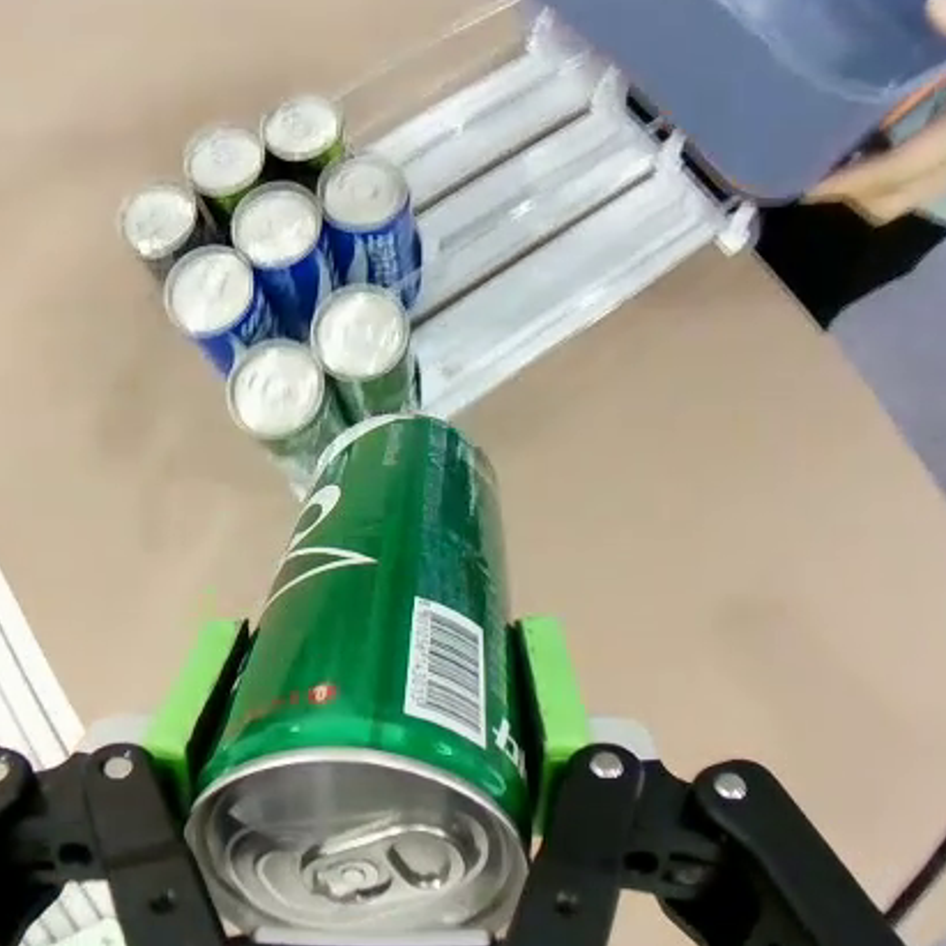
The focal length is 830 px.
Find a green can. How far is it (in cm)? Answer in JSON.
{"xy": [360, 323], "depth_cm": 43.1}
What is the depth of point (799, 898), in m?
0.07
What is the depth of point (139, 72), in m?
0.68
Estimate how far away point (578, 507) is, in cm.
52.6
